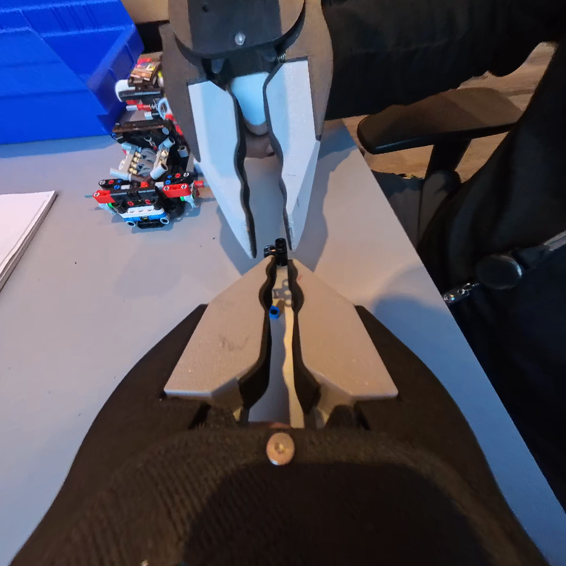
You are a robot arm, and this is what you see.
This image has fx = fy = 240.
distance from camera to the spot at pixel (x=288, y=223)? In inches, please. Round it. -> 6
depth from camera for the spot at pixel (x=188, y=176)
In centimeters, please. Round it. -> 22
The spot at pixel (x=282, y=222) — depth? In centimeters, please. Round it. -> 22
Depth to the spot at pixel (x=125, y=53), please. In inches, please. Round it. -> 13
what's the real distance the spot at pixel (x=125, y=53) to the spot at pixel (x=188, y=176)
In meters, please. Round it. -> 0.28
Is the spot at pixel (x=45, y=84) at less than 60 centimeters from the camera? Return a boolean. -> True
